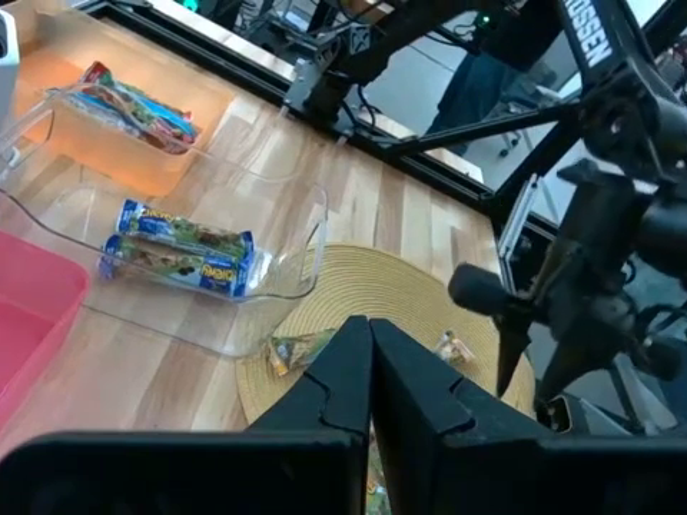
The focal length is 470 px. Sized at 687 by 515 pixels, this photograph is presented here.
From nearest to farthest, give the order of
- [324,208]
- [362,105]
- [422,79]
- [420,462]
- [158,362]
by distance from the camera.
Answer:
[420,462], [158,362], [324,208], [362,105], [422,79]

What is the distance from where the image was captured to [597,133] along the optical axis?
0.378 metres

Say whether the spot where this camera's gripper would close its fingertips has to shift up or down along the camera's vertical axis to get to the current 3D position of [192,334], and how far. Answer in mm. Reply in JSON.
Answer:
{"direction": "down", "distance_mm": 48}

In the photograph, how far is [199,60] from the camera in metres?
0.752

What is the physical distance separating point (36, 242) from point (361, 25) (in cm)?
52.0

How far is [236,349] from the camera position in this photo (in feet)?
1.372

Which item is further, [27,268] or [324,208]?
[324,208]

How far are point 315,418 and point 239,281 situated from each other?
0.402m

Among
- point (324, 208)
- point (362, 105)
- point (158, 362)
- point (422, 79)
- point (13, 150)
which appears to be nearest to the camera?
point (158, 362)

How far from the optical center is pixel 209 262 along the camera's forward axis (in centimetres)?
43.6

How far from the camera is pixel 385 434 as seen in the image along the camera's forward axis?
8.6cm

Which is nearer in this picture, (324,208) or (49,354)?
(49,354)

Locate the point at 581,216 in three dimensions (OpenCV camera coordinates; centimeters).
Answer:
(19.7, -3.4, 38.7)

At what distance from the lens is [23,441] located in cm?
29.3

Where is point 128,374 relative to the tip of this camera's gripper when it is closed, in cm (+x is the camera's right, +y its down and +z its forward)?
(-17.7, 7.2, 24.7)

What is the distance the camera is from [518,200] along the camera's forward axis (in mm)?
825

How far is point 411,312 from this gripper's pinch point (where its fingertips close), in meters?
0.473

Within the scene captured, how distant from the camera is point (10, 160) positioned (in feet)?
1.368

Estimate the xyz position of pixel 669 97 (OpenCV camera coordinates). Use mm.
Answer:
(257, -126, 369)

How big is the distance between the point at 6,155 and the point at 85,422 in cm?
25.6

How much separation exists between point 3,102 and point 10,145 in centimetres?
7.1

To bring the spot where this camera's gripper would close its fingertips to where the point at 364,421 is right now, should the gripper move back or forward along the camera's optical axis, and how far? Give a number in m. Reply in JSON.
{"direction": "back", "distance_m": 0.047}

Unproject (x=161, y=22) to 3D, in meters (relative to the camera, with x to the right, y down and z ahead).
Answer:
(-0.306, -0.394, 0.766)

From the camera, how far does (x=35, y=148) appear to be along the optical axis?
46.4cm

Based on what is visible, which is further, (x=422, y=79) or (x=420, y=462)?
(x=422, y=79)

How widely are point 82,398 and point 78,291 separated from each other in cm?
7.9

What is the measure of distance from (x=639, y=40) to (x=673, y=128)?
105 millimetres
